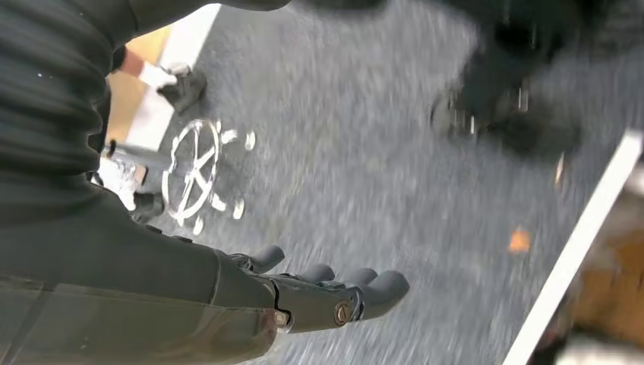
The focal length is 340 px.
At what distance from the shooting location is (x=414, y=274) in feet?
1.765
